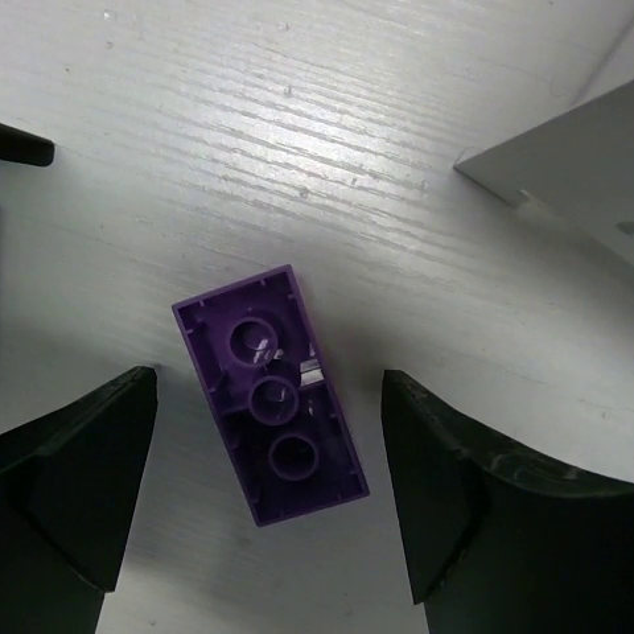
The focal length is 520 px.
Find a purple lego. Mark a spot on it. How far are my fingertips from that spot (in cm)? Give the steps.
Where the fingertips would meet: pixel (265, 380), depth ≈ 14.9 cm
Purple lego: pixel (251, 344), depth ≈ 13.4 cm
Forward = object depth − fingertip depth = 13.4 − 14.9 = -1.5 cm
Right of the fingertips ≈ -0.3 cm
Down from the fingertips ≈ -1.1 cm
Distance = √(forward² + right² + down²) = √((-1.5)² + (-0.3)² + (-1.1)²) = 1.9 cm
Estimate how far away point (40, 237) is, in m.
0.153
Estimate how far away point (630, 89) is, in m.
0.063
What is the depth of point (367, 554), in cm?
16.3
